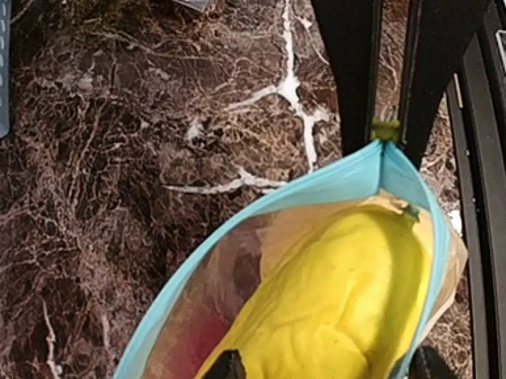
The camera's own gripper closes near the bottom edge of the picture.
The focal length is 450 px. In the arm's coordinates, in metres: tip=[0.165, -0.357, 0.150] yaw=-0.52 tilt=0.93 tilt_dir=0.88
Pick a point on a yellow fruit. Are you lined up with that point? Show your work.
Yellow fruit: at (324, 328)
Going straight down, the gripper lands at: (328, 369)
Gap right in the picture ≈ -0.002 m
Gap up in the picture ≈ 0.009 m
Picture right, in the arm's axes = (cos(yaw), sin(yaw)) = (cos(-0.52), sin(-0.52)) = (0.868, -0.497)
Picture up, in the arm's axes = (-sin(yaw), cos(yaw)) = (0.497, 0.868)
Move = gap right × picture right + gap up × picture up = -0.002 × (0.868, -0.497) + 0.009 × (0.497, 0.868) = (0.003, 0.009) m
Goal = tip + move = (0.165, -0.357) + (0.003, 0.009) = (0.168, -0.348) m
Distance to move = √(0.003² + 0.009²) = 0.009 m
Lined up (within 0.02 m)? 0.009 < 0.02, so yes
